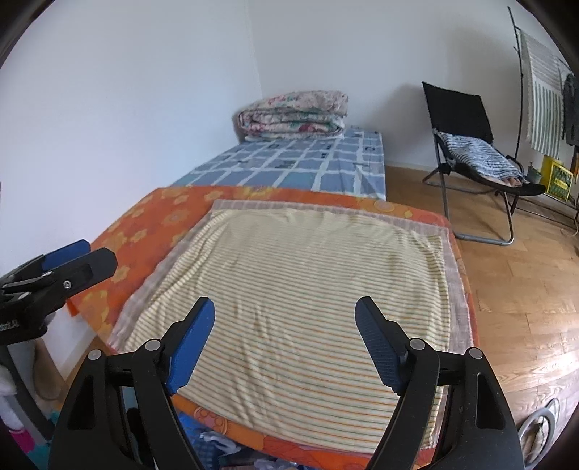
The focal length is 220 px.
Tell me how much more distant the surface at [148, 142] is than the surface at [431, 337]. Measure in m.

approx. 0.566m

Tell me how much more distant the surface at [444, 278] is than the surface at [255, 366]. Measure in m.

approx. 0.069m

Tell me how much more distant the surface at [219, 279] is than the surface at [338, 403]. Measure in m.

approx. 0.187m

Say how far the surface at [148, 142] is from the surface at [431, 337]. Measure in m.

approx. 1.205m

So how far away from us is the surface at [236, 354] in this picture? Measure in m.

approx. 0.293m

